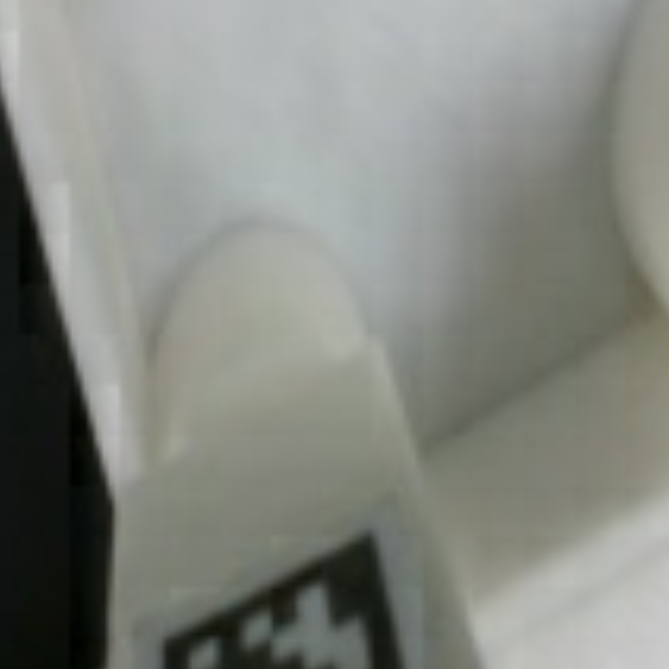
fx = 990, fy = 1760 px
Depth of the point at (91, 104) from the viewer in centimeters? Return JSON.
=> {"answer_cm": 13.5}
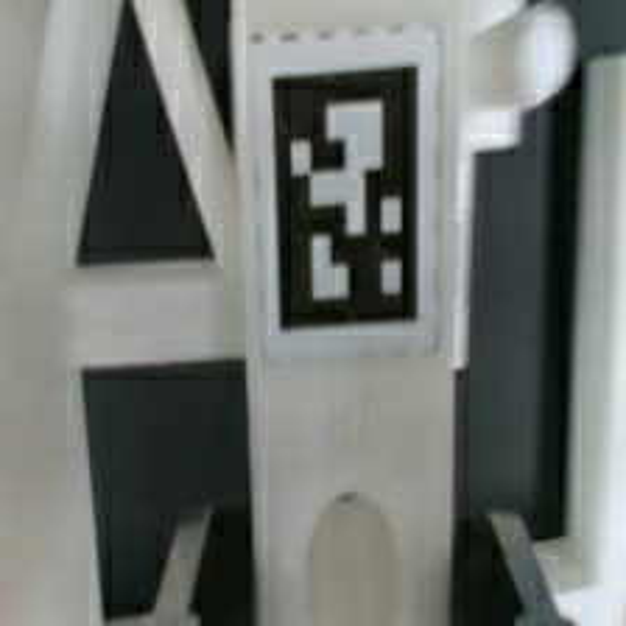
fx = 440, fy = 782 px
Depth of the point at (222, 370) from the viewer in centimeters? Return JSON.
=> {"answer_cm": 24.1}
